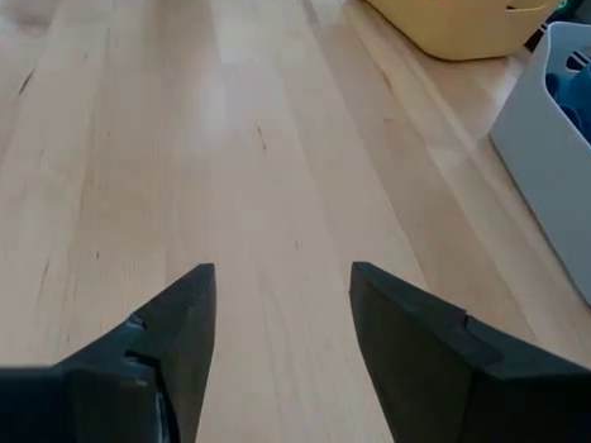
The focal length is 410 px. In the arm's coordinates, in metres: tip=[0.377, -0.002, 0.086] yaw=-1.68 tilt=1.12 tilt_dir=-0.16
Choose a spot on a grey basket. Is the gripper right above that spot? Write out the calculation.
Grey basket: pixel (585, 165)
Where the gripper would land: (243, 403)
Offset right in the picture ≈ 0.185 m
Offset up in the picture ≈ 0.116 m
Picture right, in the arm's axes = (cos(yaw), sin(yaw)) = (cos(-1.68), sin(-1.68)) = (-0.109, -0.994)
Picture up, in the arm's axes = (-sin(yaw), cos(yaw)) = (0.994, -0.109)
Move = offset right × picture right + offset up × picture up = 0.185 × (-0.109, -0.994) + 0.116 × (0.994, -0.109) = (0.095, -0.197) m
Goal = tip + move = (0.377, -0.002) + (0.095, -0.197) = (0.472, -0.199) m
Length of the move = √(0.095² + (-0.197)²) = 0.219 m
Lined up (within 0.02 m)? 0.219 ≥ 0.02, so no
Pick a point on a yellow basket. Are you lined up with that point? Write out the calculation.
Yellow basket: pixel (471, 18)
Where the gripper would land: (243, 403)
Offset right in the picture ≈ 0.190 m
Offset up in the picture ≈ 0.305 m
Picture right, in the arm's axes = (cos(yaw), sin(yaw)) = (cos(-1.68), sin(-1.68)) = (-0.109, -0.994)
Picture up, in the arm's axes = (-sin(yaw), cos(yaw)) = (0.994, -0.109)
Move = offset right × picture right + offset up × picture up = 0.190 × (-0.109, -0.994) + 0.305 × (0.994, -0.109) = (0.282, -0.222) m
Goal = tip + move = (0.377, -0.002) + (0.282, -0.222) = (0.659, -0.224) m
Length of the move = √(0.282² + (-0.222)²) = 0.359 m
Lined up (within 0.02 m)? 0.359 ≥ 0.02, so no
